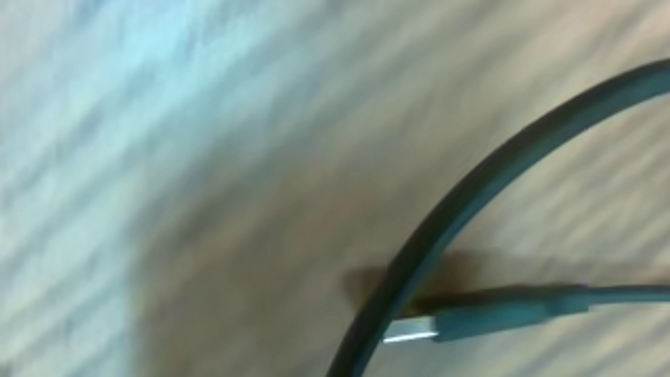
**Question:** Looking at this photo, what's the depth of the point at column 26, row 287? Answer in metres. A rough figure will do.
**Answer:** The point at column 26, row 287 sits about 0.15 metres away.

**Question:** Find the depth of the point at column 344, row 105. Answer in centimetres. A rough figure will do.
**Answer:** It's about 15 centimetres away.

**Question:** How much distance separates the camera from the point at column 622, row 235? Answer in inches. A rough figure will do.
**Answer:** 6 inches or so.

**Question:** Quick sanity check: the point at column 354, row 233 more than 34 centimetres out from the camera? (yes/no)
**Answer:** No

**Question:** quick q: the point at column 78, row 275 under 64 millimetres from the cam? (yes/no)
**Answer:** No

